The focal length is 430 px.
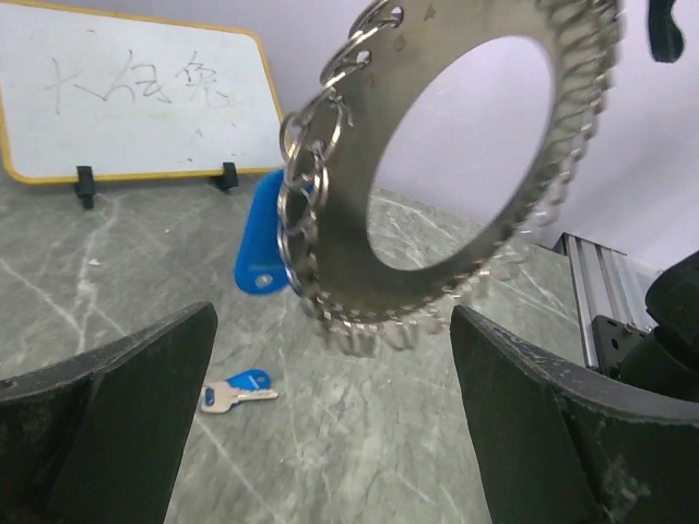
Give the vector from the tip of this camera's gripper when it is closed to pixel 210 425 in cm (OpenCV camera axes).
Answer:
(-9.3, 8.8, 13.3)

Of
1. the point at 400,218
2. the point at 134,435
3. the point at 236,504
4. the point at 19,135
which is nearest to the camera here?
the point at 134,435

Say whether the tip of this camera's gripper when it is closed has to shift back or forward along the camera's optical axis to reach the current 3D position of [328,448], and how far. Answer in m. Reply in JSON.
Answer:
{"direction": "forward", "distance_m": 0.139}

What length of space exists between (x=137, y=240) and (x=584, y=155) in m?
0.556

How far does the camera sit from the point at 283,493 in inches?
10.18

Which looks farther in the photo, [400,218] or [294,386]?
[400,218]

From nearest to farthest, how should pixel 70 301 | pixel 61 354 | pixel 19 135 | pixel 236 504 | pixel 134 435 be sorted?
1. pixel 134 435
2. pixel 236 504
3. pixel 61 354
4. pixel 70 301
5. pixel 19 135

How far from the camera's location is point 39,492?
69mm

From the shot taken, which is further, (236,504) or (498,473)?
(236,504)

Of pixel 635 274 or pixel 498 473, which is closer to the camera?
pixel 498 473

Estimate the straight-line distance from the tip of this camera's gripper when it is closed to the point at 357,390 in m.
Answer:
0.198

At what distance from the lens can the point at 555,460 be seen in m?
0.073

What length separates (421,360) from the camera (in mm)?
371

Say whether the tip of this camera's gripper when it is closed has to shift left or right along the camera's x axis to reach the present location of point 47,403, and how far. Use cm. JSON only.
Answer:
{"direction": "left", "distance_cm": 5.1}

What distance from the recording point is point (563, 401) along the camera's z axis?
0.072 metres

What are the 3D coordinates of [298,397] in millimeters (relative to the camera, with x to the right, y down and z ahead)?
(-37, 98, 314)

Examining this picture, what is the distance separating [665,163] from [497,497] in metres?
0.605

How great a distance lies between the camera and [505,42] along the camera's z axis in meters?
0.531

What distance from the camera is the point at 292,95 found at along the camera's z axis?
25.78 inches

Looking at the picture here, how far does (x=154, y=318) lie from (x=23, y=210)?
19.4 cm

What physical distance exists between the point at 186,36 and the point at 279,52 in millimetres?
144

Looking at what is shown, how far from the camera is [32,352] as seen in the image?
0.965ft

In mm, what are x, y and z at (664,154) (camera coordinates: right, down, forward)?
(402, -140, 538)

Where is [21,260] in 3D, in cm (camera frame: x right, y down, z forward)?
(-27.6, -0.4, 35.7)

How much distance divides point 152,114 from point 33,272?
0.728 feet

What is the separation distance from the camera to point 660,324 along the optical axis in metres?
0.342

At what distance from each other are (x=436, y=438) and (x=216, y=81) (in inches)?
18.76
